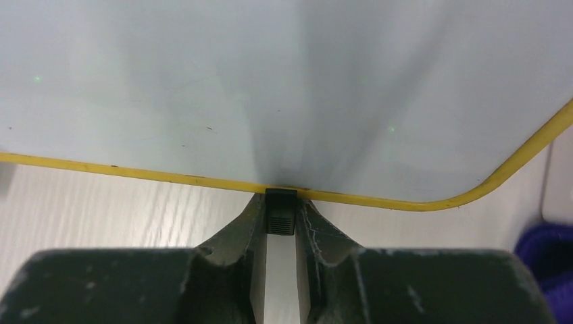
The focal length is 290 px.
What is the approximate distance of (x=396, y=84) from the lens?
0.084m

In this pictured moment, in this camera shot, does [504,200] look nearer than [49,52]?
No

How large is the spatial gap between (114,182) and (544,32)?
0.575ft

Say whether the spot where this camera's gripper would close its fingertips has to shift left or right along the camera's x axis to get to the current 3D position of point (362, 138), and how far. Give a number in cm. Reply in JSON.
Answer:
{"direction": "right", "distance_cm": 2.9}

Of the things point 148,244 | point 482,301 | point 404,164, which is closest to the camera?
point 482,301

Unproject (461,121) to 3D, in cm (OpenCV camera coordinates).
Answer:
(5.6, -1.3, 9.1)

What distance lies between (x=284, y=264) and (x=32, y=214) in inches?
5.22

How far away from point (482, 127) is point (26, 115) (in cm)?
16.2

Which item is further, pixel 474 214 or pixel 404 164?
pixel 474 214

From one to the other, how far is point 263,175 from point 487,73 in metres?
0.083

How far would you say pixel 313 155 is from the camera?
11.1 cm

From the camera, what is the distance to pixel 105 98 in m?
0.100

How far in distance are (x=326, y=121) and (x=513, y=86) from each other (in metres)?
0.052

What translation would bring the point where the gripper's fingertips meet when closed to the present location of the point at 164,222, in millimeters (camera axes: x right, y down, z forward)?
(-61, 14, 1)

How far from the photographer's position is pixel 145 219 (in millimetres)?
151

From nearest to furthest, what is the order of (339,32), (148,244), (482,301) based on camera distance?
(482,301) → (339,32) → (148,244)

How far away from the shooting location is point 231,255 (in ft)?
0.233

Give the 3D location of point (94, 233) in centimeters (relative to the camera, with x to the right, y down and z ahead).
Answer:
(-9.8, 3.7, 14.9)

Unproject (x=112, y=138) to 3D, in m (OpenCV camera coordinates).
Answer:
(-0.069, -0.010, 0.115)

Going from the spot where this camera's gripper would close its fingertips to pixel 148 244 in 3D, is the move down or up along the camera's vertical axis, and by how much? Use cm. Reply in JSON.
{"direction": "down", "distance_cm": 2.5}

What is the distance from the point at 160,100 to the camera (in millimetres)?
98

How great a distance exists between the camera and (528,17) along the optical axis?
0.213 ft

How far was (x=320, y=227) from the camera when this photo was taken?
9.5cm

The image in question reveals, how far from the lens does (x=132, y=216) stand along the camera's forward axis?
150 mm

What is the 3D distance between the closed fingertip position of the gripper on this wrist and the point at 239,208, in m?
0.023

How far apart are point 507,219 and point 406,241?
57 millimetres

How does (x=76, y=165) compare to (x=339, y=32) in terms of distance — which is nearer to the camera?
(x=339, y=32)
